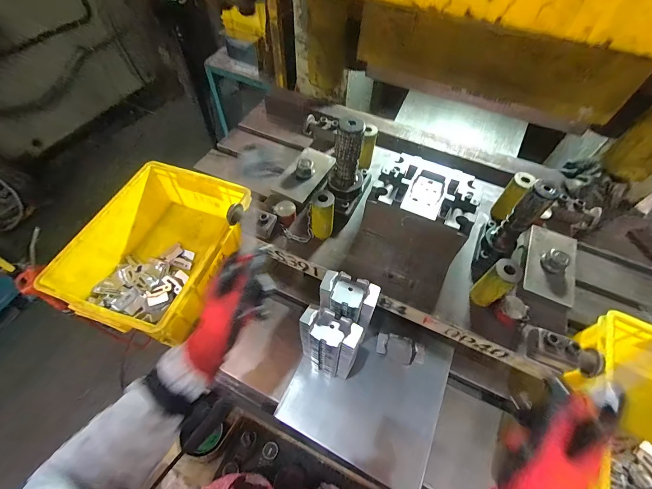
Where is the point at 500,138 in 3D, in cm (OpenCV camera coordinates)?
(63.4, -38.3, 112.0)

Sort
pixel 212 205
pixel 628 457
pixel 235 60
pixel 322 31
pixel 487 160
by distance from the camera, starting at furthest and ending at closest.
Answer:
pixel 235 60, pixel 487 160, pixel 212 205, pixel 628 457, pixel 322 31

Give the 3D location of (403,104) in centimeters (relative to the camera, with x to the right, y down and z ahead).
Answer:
(30.3, -54.6, 120.4)

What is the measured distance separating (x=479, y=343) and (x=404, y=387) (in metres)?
0.160

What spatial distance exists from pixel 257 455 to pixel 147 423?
374 millimetres

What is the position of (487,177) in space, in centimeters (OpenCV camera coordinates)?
(44.4, -18.4, 85.0)

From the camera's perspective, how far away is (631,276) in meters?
0.692

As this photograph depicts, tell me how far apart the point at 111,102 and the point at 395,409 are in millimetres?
2785

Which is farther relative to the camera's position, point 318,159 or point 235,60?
point 235,60

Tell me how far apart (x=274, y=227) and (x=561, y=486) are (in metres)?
0.510

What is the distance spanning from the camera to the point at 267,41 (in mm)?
1176

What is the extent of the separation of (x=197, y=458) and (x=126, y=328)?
293 millimetres

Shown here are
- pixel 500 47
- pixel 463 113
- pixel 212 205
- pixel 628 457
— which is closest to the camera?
pixel 500 47

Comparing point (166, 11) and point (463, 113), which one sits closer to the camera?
point (463, 113)

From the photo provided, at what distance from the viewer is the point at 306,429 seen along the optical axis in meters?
0.544

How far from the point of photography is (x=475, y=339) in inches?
20.40

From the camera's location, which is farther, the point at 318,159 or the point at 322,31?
the point at 318,159

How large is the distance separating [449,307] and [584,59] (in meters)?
0.383

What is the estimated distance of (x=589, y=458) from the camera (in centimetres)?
28.3

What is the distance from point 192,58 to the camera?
166.0 centimetres

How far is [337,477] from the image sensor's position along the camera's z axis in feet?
1.963

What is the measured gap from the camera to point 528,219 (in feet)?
1.590

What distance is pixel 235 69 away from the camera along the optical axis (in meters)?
1.364
